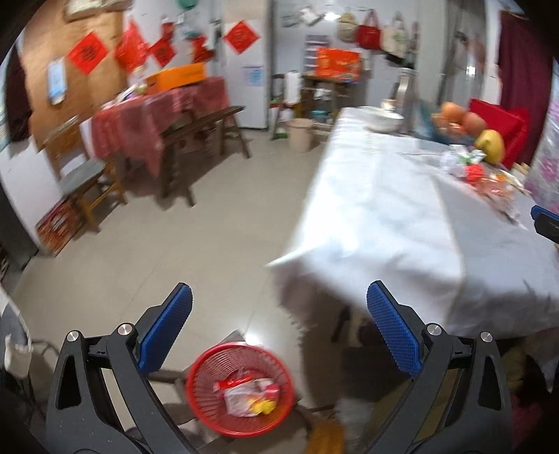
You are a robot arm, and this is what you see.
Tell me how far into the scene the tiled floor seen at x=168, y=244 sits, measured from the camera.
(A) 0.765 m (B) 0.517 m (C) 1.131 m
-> C
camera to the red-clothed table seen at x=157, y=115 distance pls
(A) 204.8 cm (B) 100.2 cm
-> B
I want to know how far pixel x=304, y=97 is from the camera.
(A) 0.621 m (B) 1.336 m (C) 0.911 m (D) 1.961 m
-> D
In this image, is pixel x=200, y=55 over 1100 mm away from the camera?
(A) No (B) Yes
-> B
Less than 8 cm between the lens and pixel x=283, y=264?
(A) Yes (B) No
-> B
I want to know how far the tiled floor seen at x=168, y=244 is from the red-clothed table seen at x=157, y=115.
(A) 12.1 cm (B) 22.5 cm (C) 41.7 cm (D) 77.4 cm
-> D
